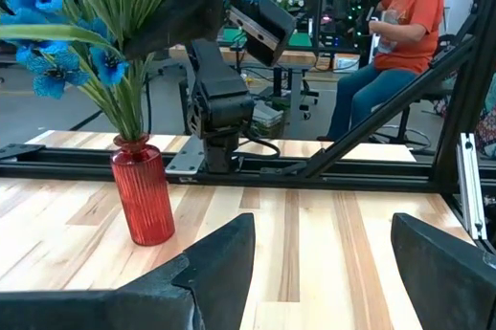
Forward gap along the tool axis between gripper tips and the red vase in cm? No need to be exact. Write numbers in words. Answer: twenty-two centimetres
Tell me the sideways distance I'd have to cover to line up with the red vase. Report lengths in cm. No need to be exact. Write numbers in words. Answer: left: eighteen centimetres
